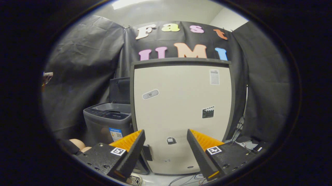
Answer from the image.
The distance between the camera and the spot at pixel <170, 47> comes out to 27.6 inches.
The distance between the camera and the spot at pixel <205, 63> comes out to 9.7 inches.
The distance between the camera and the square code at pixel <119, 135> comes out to 11.4 inches.
